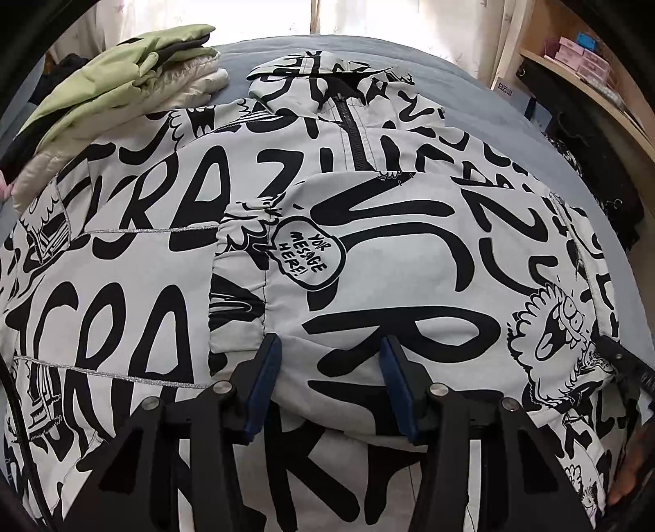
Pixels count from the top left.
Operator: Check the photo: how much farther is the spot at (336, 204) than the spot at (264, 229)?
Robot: 2.1 centimeters.
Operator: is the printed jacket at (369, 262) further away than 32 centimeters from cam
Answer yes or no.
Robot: no
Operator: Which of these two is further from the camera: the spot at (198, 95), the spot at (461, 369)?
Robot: The spot at (198, 95) is more distant.
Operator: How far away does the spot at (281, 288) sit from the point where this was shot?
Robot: Depth: 13.0 centimeters.
